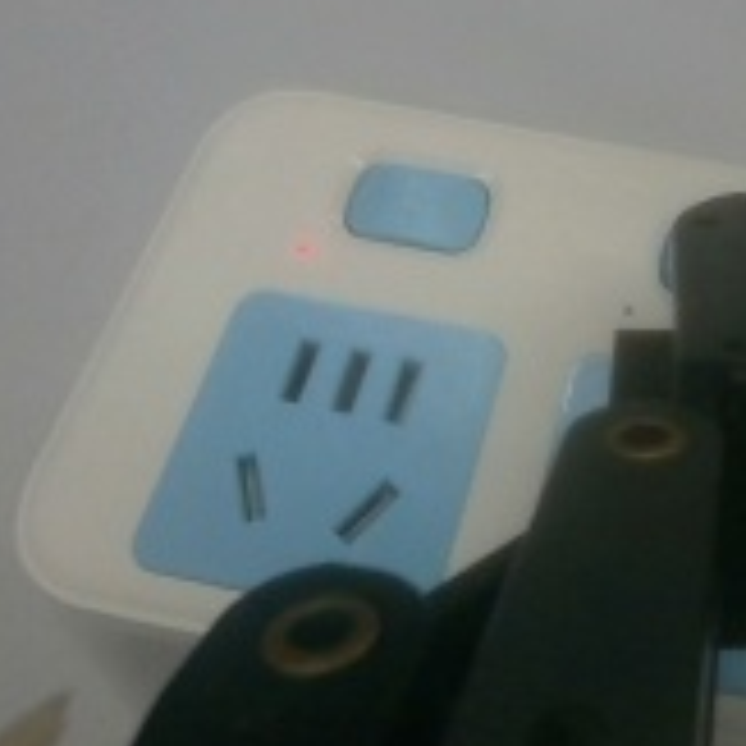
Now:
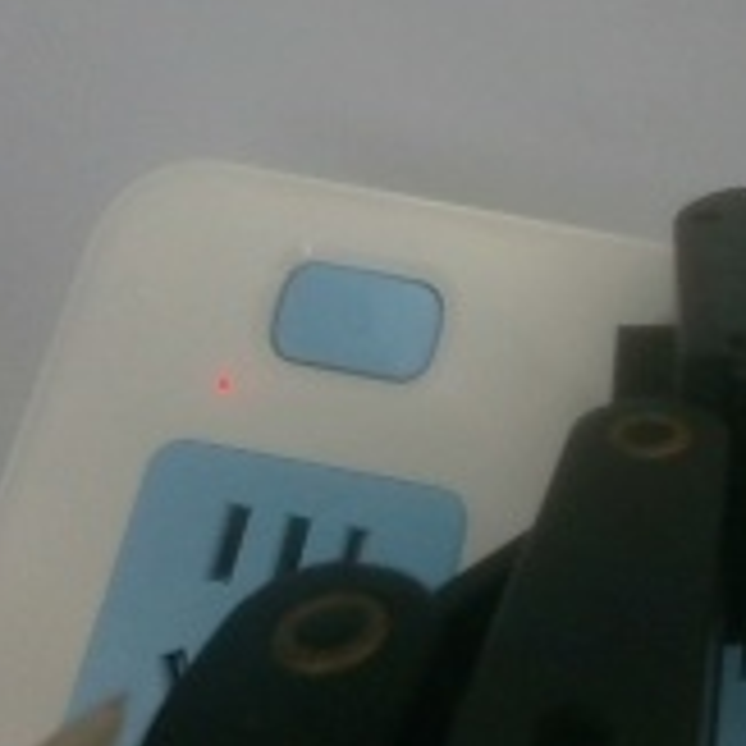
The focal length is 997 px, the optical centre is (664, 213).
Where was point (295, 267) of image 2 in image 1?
[367, 166]
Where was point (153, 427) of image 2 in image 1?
[241, 282]
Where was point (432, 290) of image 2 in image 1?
[482, 186]
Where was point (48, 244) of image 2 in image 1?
[140, 202]
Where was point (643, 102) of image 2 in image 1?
[655, 103]
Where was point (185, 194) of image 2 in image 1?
[280, 112]
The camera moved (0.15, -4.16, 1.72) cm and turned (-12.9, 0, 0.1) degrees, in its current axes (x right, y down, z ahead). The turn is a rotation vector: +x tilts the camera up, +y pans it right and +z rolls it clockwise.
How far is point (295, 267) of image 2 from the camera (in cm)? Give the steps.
In image 1: (367, 166)
Lens distortion: small
Without the rotation = (367, 166) rotated by (12.9, 0, -0.1) degrees = (356, -65)
Shift in y = -65 - 267 = -332 px
Pixels from centre = -65 - 213 = -278 px
Depth = (focal length * move down - pixels from centre * move ahead) / shift = (997 * (-4.16) - (-278) * 1.72) / (-332) = (-4147.52 - (-478.16)) / (-332) = -3669.36 / (-332) = 11.1 cm
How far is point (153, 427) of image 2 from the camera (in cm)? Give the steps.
In image 1: (241, 282)
Lens distortion: small
Without the rotation = (241, 282) rotated by (12.9, 0, -0.1) degrees = (237, 57)
Shift in y = 57 - 427 = -370 px
Pixels from centre = 57 - 213 = -156 px
Depth = (focal length * move down - pixels from centre * move ahead) / shift = (997 * (-4.16) - (-156) * 1.72) / (-370) = (-4147.52 - (-268.32)) / (-370) = -3879.2 / (-370) = 10.5 cm
